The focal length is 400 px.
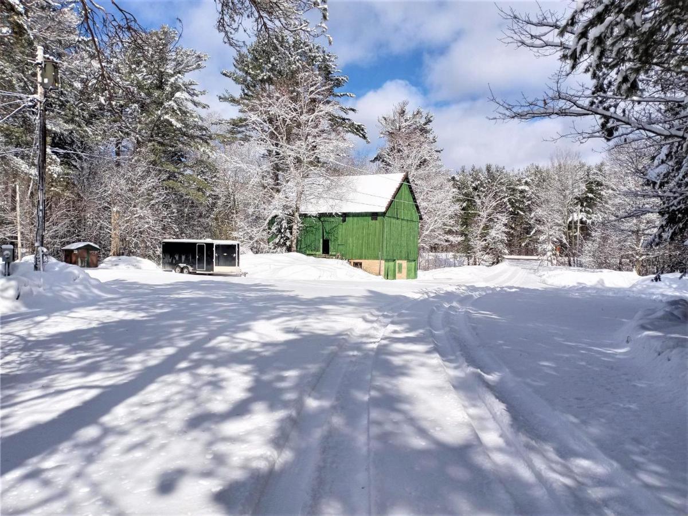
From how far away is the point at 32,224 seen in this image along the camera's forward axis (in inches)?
1014

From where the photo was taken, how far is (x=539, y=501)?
7.98 feet

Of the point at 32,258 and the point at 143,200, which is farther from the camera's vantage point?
the point at 143,200

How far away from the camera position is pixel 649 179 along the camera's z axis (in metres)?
6.65

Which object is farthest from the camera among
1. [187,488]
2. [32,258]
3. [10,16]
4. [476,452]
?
[32,258]

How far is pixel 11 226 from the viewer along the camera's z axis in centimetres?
2464

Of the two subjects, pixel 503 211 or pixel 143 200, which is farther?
pixel 503 211

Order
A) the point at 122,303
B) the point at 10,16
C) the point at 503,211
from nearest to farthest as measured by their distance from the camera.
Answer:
1. the point at 10,16
2. the point at 122,303
3. the point at 503,211

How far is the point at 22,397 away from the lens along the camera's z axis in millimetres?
3711

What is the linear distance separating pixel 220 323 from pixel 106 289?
244 inches

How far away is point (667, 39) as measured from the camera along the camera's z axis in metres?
4.12

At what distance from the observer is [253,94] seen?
2836cm

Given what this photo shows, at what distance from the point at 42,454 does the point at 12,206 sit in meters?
30.0

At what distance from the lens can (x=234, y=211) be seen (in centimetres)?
3353

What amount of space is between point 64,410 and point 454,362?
4.37m

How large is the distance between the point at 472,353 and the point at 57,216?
30.0 metres

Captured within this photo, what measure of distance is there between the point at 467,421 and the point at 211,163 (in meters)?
31.5

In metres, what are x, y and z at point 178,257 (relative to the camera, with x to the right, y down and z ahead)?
(-9.82, -0.05, 23.92)

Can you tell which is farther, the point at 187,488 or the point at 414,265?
the point at 414,265

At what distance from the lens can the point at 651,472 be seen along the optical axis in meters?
2.81

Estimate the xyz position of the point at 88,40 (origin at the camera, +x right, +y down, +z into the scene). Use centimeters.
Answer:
(-374, -317, 591)

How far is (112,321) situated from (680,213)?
965 cm

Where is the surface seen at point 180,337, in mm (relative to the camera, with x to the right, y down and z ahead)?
(-2437, 1187, 6043)
